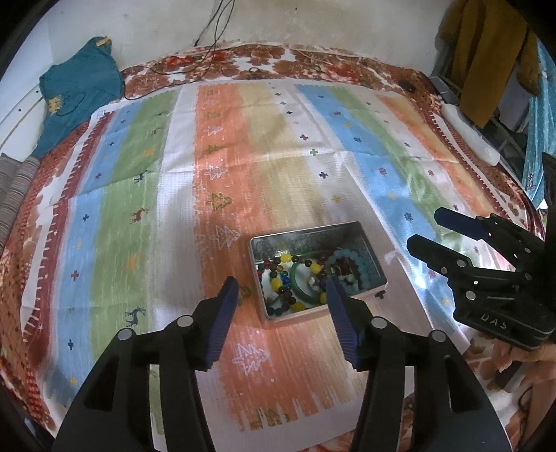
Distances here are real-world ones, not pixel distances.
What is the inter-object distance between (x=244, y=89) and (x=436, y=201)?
606mm

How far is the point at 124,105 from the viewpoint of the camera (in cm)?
47.4

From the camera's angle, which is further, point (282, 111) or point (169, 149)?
point (282, 111)

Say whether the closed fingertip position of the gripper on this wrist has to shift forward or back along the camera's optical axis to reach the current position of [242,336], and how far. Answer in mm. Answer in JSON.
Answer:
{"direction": "forward", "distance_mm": 95}

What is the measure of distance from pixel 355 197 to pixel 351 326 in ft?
1.048

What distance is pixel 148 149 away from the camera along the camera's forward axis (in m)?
0.368

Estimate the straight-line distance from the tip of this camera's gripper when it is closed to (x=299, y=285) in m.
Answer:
0.146

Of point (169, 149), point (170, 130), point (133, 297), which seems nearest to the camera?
point (133, 297)

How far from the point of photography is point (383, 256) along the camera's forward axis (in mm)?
295

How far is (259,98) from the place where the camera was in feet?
1.686

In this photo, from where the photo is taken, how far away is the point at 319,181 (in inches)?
14.73

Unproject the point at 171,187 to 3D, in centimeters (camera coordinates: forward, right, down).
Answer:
(32.5, -18.8, -7.2)

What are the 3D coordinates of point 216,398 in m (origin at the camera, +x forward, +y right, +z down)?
(0.174, -0.073, 0.188)

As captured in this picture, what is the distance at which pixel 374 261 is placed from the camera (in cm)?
23.6

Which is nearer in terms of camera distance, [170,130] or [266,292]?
[266,292]

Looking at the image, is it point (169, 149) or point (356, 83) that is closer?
point (169, 149)

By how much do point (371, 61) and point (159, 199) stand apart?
3.809 ft

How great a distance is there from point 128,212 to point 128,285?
0.421 feet

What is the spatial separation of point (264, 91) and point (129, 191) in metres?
0.469

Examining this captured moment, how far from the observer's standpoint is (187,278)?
24.9 cm

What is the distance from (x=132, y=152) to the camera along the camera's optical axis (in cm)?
36.1

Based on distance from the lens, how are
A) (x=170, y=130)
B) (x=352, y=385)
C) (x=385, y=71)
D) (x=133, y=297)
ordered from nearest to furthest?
(x=352, y=385) → (x=133, y=297) → (x=170, y=130) → (x=385, y=71)

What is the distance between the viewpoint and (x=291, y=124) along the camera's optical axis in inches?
17.86

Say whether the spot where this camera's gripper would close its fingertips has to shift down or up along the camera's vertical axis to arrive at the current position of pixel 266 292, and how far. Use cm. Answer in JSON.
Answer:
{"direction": "down", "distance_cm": 4.5}

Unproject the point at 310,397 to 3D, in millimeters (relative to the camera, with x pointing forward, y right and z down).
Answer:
(185, 32, 189)

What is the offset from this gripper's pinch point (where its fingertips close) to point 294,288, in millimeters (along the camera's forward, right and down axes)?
(137, 17, 41)

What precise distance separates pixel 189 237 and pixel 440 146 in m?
0.819
